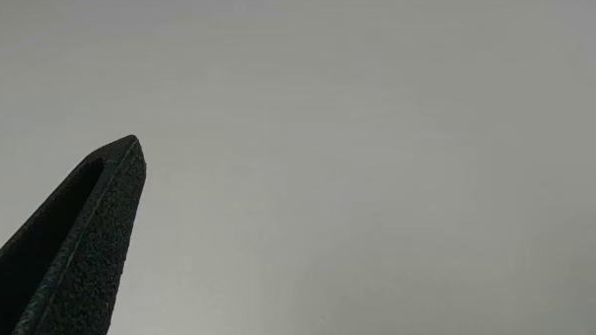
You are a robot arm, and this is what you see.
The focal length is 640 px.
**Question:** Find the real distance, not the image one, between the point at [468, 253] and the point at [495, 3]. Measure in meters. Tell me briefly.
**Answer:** Around 0.183 m, point to point.

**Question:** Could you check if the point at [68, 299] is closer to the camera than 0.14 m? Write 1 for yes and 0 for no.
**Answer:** 1

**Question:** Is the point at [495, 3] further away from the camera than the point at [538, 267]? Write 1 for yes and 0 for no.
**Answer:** 1

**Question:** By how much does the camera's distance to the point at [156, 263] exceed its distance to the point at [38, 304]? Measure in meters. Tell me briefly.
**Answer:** 0.176 m, approximately.

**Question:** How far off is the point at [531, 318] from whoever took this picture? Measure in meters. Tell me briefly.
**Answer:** About 0.221 m.

